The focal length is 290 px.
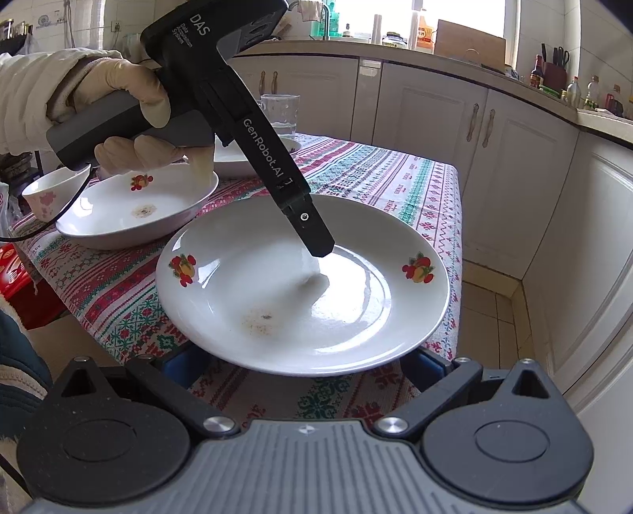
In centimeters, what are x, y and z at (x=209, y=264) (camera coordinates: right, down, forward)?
(-6.8, -0.6, 19.7)

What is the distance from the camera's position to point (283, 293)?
18.6 centimetres

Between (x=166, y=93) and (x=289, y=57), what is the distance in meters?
1.069

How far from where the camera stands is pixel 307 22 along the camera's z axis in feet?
3.762

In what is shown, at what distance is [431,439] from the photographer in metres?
0.049

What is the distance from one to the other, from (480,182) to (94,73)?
3.575ft

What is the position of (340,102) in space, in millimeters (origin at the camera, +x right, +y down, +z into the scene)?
(119, -626, 949)

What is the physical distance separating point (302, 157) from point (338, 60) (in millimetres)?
705

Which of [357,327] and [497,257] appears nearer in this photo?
[357,327]

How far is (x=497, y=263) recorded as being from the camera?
999 millimetres

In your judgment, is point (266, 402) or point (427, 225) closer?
point (266, 402)

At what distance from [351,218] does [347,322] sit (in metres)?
0.101

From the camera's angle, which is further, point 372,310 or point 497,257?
point 497,257

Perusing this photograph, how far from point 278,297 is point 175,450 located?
0.455 feet

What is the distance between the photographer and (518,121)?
0.697 m

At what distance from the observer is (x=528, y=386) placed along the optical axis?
68 millimetres

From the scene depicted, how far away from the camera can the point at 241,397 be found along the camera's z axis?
0.133 metres

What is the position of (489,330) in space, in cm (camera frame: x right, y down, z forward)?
(63.2, 20.1, 87.8)

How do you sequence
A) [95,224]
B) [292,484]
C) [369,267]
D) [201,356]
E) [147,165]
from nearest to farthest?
[292,484] < [201,356] < [147,165] < [369,267] < [95,224]

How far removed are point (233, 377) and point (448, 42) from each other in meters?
1.506

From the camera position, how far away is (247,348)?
138 mm

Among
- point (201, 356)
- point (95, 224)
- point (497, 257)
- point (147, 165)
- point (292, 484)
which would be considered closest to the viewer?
point (292, 484)

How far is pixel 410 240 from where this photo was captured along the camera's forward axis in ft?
0.680
